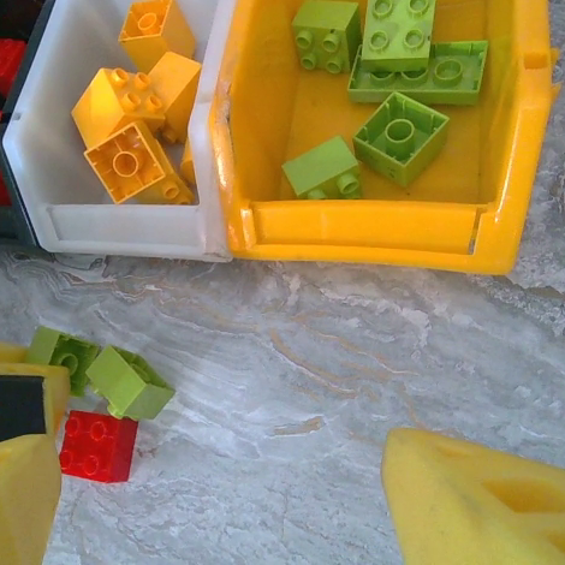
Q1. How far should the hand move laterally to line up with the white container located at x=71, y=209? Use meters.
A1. left 0.080

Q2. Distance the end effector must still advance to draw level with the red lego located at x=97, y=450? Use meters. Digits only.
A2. 0.103

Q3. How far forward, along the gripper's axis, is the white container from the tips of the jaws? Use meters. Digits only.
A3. 0.181

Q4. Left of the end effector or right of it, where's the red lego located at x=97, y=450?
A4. left

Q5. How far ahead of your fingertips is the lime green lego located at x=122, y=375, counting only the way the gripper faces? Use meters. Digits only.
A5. 0.117

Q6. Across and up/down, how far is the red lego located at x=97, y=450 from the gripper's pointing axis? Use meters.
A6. left 0.059 / down 0.104

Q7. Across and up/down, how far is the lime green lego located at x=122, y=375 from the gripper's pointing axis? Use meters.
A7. left 0.046 / down 0.069

